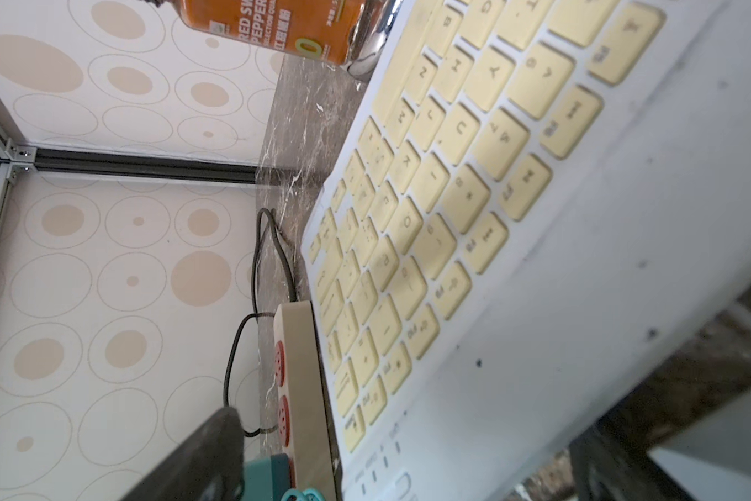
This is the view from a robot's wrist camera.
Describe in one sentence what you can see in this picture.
A white keyboard with cream-yellow keys sits on a dark marbled surface, with an orange-labelled bottle, a power strip and a black cable nearby, in front of a wall patterned with circles.

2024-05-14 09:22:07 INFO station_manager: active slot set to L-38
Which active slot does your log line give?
The active slot is L-38.

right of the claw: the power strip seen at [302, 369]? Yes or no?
no

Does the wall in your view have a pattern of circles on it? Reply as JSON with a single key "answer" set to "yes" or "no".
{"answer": "yes"}

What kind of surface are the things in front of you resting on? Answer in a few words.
A dark marbled countertop

